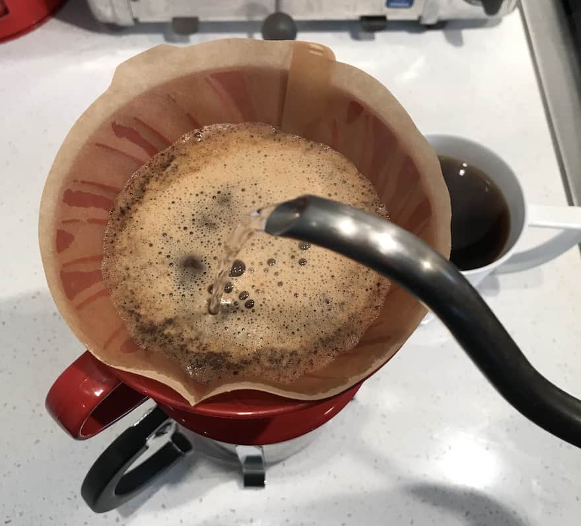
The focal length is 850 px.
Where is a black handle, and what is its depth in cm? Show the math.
Pixel: (123, 455)
Endpoints: (87, 503), (174, 422)
Span in the image = √((174 - 87)² + (503 - 422)²) = 119 px
Actual span ≈ 5.5 cm
Depth = focal length · actual span / span in the image = 850 · 5.5 / 119 = 39.3 cm
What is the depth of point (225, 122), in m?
0.41
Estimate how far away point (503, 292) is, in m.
0.49
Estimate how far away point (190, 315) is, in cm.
38.2
